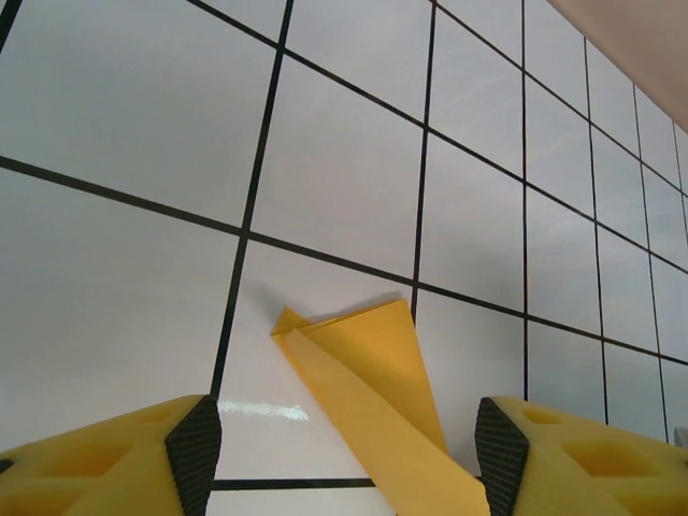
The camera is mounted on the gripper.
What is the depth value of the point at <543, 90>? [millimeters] About 352 mm
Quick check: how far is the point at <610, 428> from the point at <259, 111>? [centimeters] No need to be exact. About 18 cm
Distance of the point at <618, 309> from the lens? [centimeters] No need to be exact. About 36 cm
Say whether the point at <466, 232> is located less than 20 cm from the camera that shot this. No
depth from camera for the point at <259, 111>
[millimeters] About 200 mm
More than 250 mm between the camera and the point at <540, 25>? Yes
